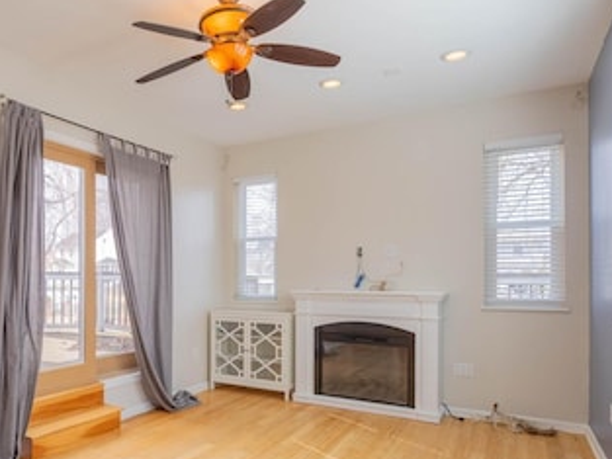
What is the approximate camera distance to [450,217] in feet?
15.6

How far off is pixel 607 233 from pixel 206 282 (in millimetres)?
3298

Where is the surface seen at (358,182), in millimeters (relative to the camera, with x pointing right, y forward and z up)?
(431, 5045, 427)

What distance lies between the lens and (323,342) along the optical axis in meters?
4.73

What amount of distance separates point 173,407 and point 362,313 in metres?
1.92

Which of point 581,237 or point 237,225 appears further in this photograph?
point 237,225

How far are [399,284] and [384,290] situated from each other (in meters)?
0.15

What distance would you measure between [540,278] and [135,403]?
3.56 metres

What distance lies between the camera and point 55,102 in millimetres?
3298

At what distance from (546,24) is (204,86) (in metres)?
2.18

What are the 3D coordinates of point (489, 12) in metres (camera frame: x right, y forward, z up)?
(0.96, 3.23, 1.20)

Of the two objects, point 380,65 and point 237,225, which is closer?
point 380,65

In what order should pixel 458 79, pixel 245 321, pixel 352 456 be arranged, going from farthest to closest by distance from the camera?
pixel 245 321
pixel 458 79
pixel 352 456

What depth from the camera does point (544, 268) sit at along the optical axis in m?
4.53

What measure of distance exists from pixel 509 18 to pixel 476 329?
8.04ft

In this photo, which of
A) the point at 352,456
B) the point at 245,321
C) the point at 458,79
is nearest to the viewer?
the point at 352,456

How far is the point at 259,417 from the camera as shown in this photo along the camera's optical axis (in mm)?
4115

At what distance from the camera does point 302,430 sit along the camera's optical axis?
3818 millimetres

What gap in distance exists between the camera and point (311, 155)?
5232mm

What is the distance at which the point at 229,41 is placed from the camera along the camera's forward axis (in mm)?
2551

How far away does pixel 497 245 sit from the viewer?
15.3ft

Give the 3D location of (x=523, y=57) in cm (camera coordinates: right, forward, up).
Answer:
(137, 390, 113)
